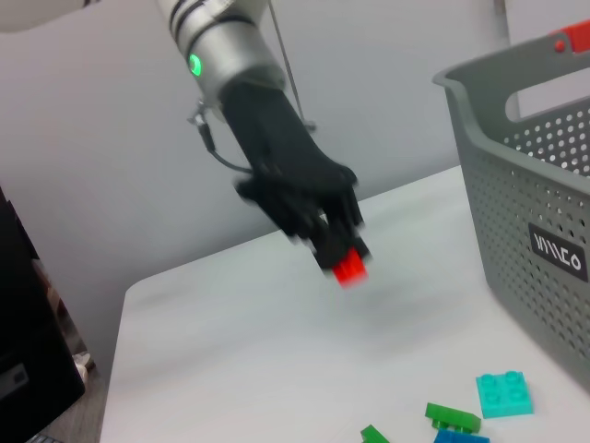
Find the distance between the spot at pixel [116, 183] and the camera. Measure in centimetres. 75.1 centimetres
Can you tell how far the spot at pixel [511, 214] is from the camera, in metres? 0.385 metres
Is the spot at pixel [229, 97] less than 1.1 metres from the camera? yes
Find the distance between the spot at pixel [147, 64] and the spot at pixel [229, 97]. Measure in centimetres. 32.1 centimetres
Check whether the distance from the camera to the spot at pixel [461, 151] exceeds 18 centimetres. yes
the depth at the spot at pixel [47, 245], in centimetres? 75.9 centimetres
